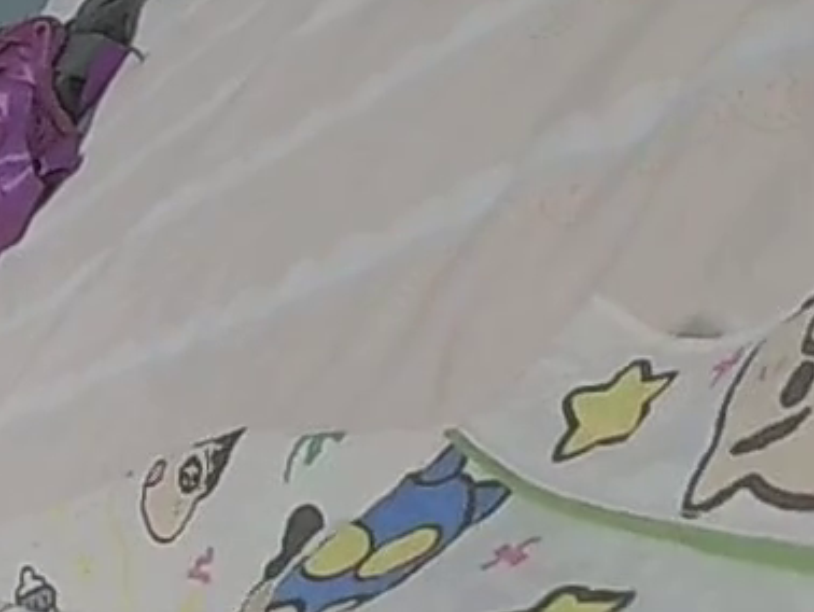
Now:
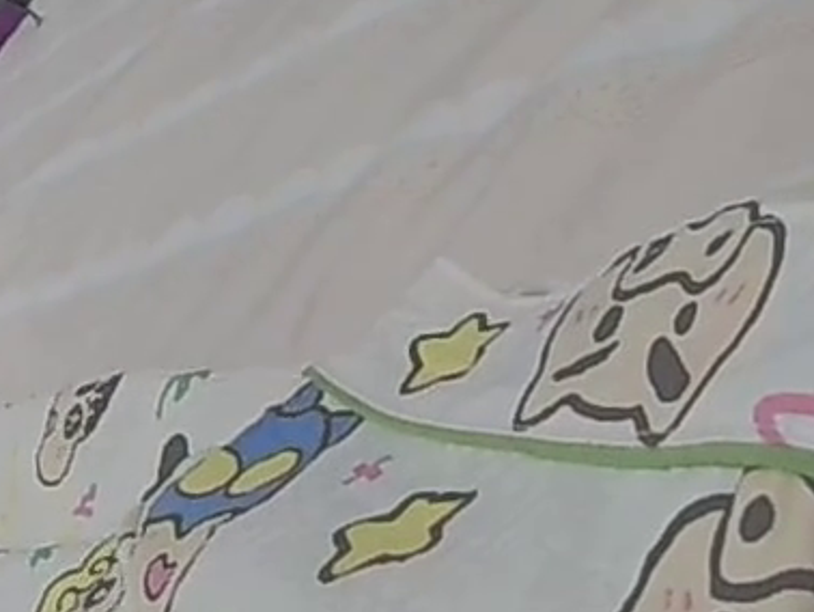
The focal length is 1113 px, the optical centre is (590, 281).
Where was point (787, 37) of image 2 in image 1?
out of view
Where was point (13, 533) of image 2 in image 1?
[136, 608]
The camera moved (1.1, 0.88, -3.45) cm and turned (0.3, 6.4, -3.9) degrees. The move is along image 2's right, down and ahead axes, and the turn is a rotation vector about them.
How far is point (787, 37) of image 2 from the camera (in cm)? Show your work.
Match in image 1: out of view, so can't triangulate
Estimated depth ~ 23.9 cm
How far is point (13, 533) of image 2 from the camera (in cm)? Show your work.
Match in image 1: (136, 608)
Lens distortion: too large to triangulate
Estimated depth ~ 28.6 cm
